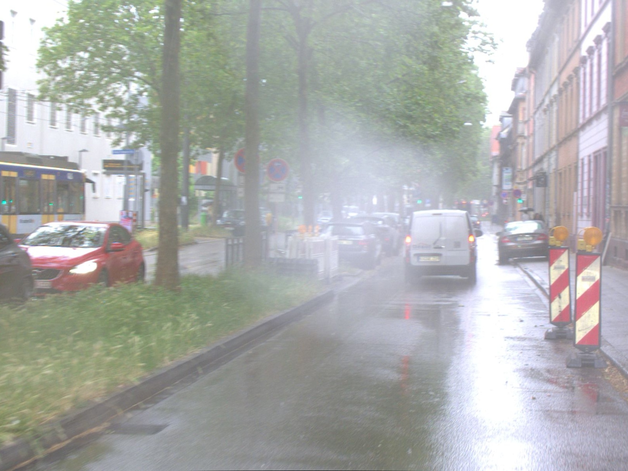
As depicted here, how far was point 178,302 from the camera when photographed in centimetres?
1682

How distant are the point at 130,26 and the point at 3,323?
140 feet

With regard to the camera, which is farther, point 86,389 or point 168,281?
point 168,281

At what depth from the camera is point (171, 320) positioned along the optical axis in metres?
14.3

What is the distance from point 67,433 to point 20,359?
2.11 m

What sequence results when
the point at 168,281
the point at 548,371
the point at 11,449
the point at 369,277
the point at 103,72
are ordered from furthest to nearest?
the point at 103,72 → the point at 369,277 → the point at 168,281 → the point at 548,371 → the point at 11,449

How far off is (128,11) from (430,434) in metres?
45.8

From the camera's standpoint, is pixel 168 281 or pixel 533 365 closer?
pixel 533 365

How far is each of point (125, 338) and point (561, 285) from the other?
26.7ft

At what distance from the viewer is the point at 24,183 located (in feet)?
150

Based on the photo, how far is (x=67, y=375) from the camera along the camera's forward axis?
10051 millimetres

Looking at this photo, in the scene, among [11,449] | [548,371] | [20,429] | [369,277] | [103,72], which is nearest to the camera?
[11,449]

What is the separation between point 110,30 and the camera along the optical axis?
5350cm

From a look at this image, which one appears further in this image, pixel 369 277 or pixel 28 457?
pixel 369 277

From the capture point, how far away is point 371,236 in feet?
127

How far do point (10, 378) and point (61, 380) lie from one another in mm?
511

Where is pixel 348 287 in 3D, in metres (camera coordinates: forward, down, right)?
(31.25, 1.19, 0.80)

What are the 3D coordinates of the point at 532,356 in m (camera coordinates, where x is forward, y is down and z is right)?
(16.10, 1.44, 2.61)

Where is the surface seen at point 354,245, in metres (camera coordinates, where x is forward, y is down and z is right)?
(38.69, 0.27, 1.16)

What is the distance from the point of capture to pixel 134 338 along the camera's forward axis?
12865 mm

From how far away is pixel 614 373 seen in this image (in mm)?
14365

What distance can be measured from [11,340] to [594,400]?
649cm

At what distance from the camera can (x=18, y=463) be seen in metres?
8.26
